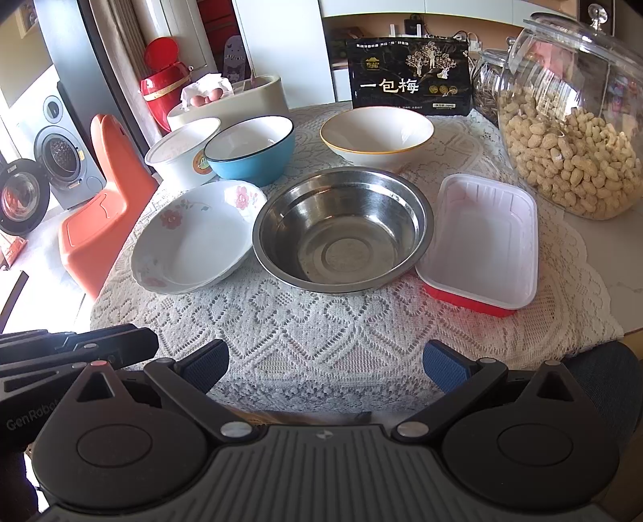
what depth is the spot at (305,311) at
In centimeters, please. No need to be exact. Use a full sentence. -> Looking through the camera, the spot at (305,311) is about 29 cm away.
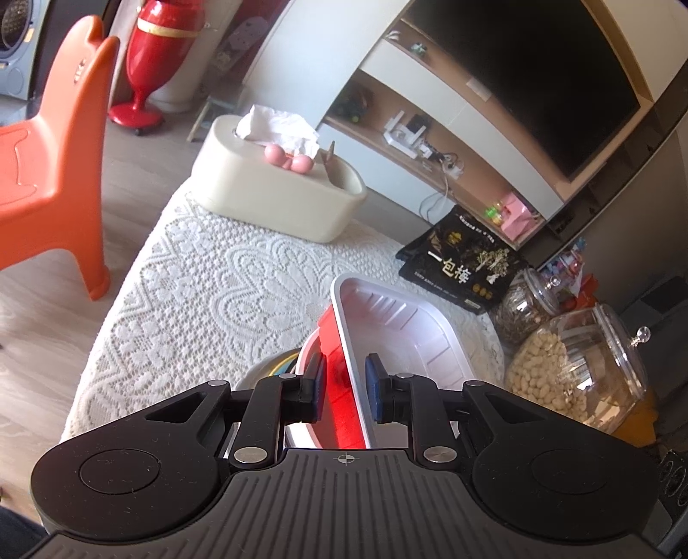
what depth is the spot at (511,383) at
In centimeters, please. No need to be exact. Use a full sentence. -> Looking through the camera, the spot at (511,383) is about 53 cm away.
